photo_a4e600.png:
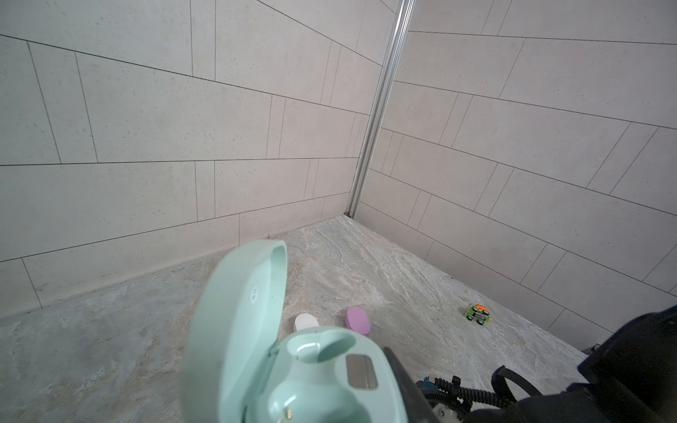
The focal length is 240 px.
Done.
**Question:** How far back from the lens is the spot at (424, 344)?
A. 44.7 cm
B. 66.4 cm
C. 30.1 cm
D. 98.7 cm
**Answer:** A

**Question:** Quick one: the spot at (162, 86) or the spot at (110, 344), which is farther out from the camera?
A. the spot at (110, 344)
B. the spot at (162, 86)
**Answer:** B

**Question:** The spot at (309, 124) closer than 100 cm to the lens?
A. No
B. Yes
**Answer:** B

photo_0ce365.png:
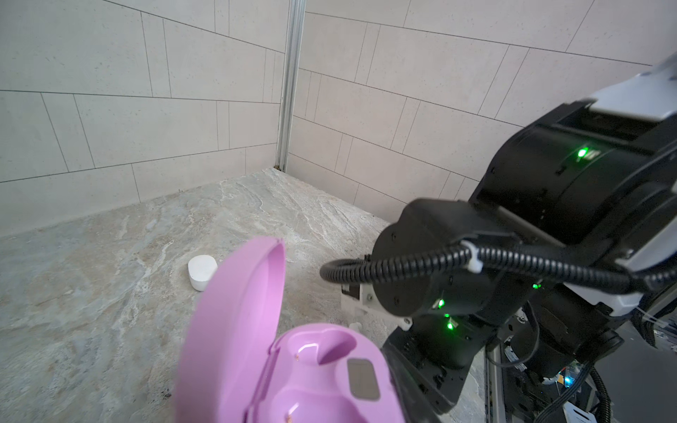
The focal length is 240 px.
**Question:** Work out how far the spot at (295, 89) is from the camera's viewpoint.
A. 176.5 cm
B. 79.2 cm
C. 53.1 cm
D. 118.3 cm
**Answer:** B

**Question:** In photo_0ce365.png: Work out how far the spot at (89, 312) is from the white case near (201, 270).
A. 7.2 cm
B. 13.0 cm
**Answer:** B

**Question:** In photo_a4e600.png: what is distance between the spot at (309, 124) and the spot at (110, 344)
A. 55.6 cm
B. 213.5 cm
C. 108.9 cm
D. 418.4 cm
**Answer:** A

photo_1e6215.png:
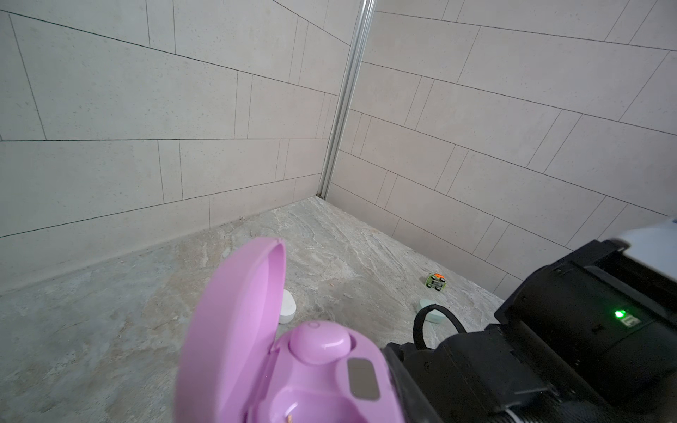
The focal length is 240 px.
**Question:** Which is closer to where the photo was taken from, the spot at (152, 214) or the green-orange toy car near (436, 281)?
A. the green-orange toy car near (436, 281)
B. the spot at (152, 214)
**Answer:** B

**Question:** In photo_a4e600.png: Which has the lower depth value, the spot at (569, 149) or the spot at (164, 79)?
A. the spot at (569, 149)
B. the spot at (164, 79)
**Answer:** B

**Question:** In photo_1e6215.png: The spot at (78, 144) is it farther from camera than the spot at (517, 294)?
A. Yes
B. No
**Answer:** A

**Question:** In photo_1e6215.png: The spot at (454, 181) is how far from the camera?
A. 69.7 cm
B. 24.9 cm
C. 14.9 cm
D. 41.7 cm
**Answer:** A

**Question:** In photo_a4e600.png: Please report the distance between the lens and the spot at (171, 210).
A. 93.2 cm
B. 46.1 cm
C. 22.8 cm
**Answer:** B

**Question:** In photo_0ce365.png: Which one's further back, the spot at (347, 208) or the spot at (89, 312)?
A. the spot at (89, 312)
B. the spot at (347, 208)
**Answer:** B

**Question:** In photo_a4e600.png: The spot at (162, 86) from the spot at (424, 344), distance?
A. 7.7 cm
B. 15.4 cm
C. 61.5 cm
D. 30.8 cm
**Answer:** C

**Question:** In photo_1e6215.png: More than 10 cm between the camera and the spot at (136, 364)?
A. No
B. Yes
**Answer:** B

